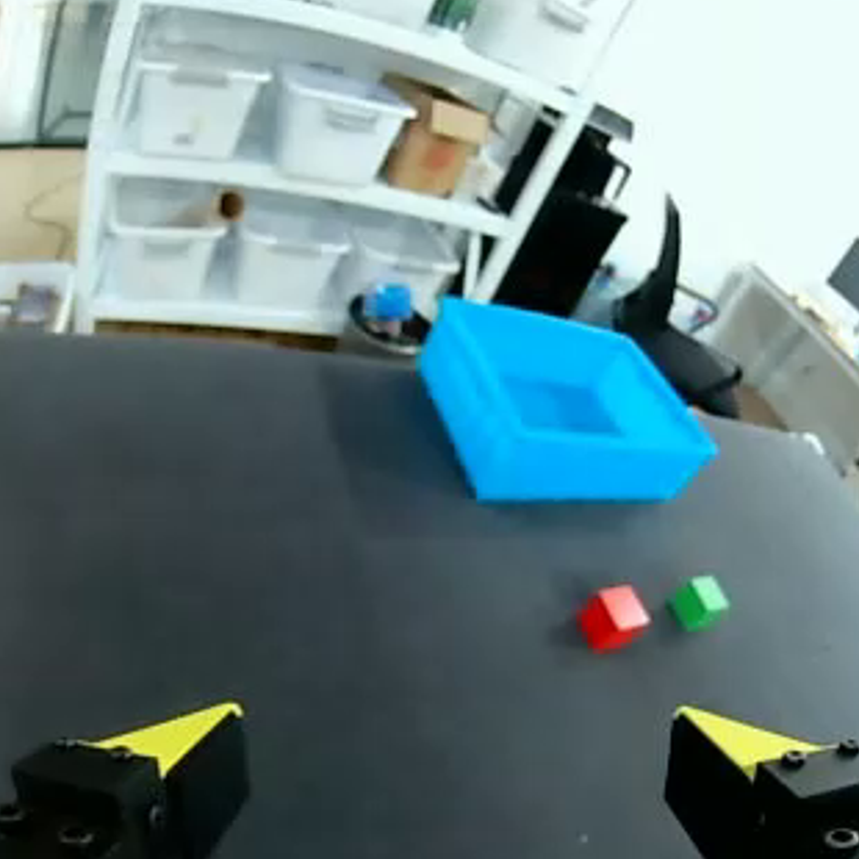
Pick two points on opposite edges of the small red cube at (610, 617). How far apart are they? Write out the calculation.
Actual size ~ 4.5 cm
Endpoints: (583, 632), (642, 602)
Size in pixels = sqrt((642 - 583)**2 + (632 - 602)**2) = 66 px
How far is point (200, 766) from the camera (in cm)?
8.6
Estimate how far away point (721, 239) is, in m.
2.353
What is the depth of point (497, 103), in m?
1.584
